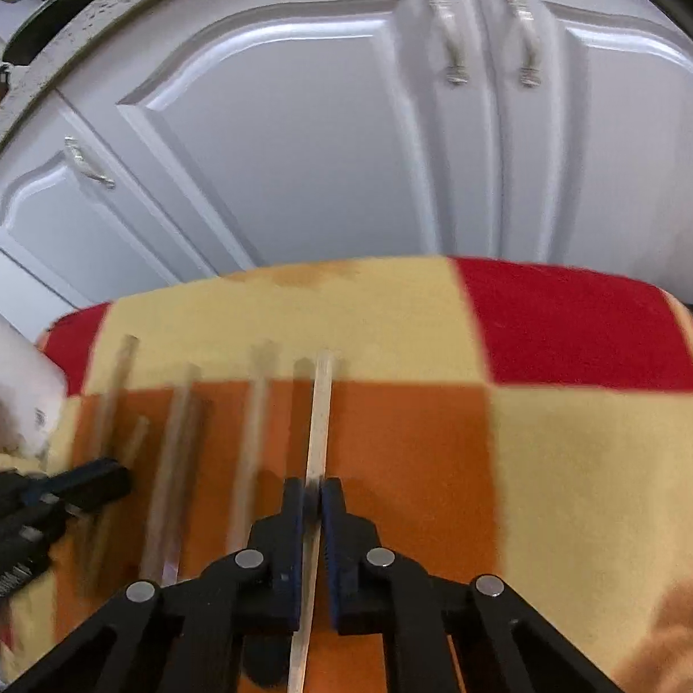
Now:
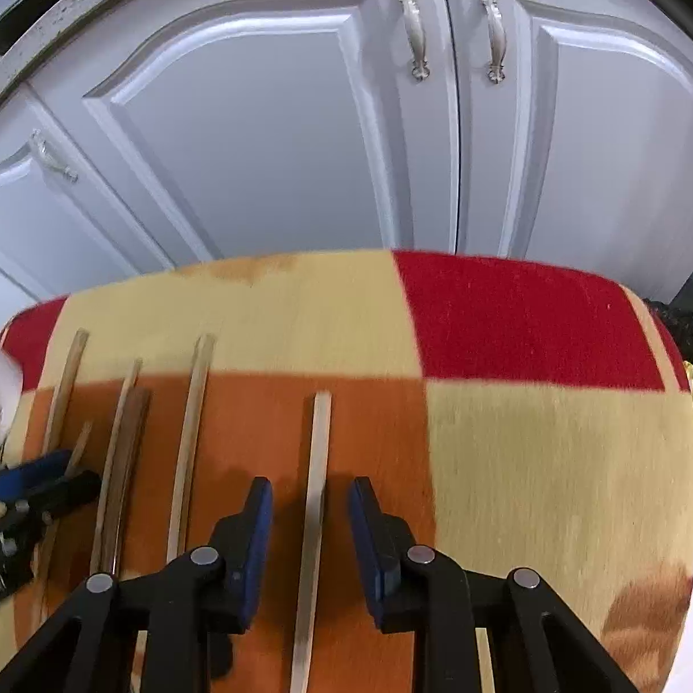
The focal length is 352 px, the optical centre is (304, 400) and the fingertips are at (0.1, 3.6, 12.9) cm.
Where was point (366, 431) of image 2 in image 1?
[429, 437]
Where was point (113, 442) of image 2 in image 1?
[166, 449]
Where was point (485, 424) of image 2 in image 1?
[543, 429]
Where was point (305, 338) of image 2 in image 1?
[367, 344]
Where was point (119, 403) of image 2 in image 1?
[172, 409]
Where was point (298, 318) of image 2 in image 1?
[361, 325]
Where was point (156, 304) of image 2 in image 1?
[210, 310]
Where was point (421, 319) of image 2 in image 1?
[482, 325]
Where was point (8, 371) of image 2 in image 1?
[50, 377]
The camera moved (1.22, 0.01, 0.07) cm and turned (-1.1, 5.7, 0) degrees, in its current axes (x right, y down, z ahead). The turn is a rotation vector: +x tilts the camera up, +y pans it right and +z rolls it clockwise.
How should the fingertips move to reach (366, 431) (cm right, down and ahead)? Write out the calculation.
Same point in image 1: (429, 437)
Lens distortion: too large to triangulate
Estimated depth ≈ 13.3 cm
Right of the camera = (x − centre x) × depth ÷ focal length = (366 − 304) × 13.3 ÷ 352 = 2.3 cm
Down from the camera = (y − centre y) × depth ÷ focal length = (431 − 400) × 13.3 ÷ 352 = 1.2 cm
From the fingertips = (right, down, depth) − fingertips = (2.3, 1.2, 13.3) − (0.1, 3.6, 12.9) = (2.2, -2.4, 0.4) cm
Between the fingers? no
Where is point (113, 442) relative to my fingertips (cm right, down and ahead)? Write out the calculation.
Same point in image 1: (166, 449)
Lens distortion: too large to triangulate
Estimated depth ≈ 16.2 cm
Right of the camera ≈ -9.9 cm
Down from the camera ≈ 2.2 cm
From the fingertips = (right, down, depth) − fingertips = (-9.9, 2.2, 16.2) − (0.1, 3.6, 12.9) = (-10.0, -1.4, 3.3) cm
Between the fingers? no
